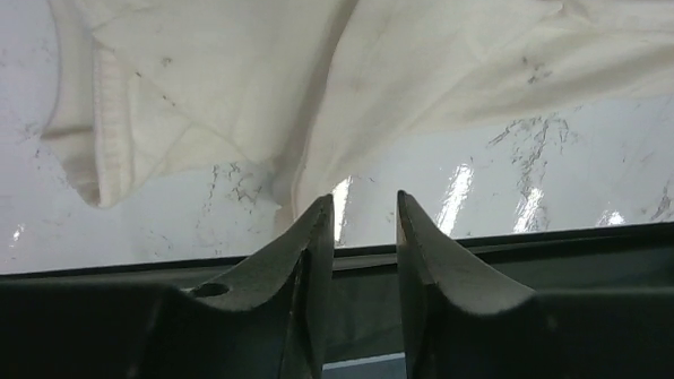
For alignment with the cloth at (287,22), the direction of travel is left.
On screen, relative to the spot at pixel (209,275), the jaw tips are higher.
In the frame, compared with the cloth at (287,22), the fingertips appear lower.
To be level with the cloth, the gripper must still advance 10.8 centimeters.
